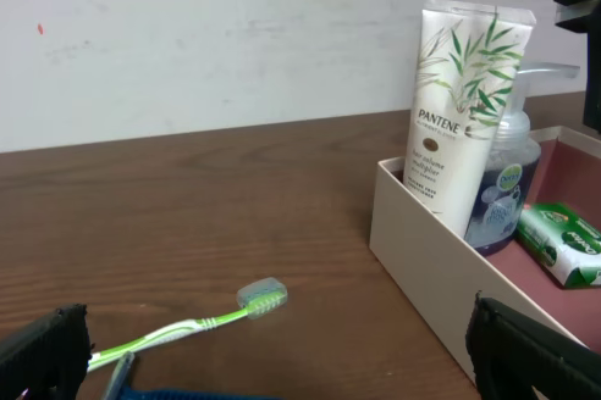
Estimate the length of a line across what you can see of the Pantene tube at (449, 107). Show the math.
Physical size ~ 5.6 cm
Edge pixels: (415, 96), (497, 124)
Size in pixels = sqrt((497 - 415)**2 + (124 - 96)**2) = 87 px
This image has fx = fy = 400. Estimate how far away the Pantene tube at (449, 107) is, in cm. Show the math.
Distance = focal length * physical size / size in pixels = 400 * 5.6 / 87 = 25.7 cm
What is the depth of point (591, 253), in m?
0.310
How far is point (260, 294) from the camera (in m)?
0.319
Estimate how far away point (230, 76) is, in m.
0.583
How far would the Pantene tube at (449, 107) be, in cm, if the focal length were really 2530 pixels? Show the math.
Distance = focal length * physical size / size in pixels = 2530 * 5.6 / 87 = 162.9 cm
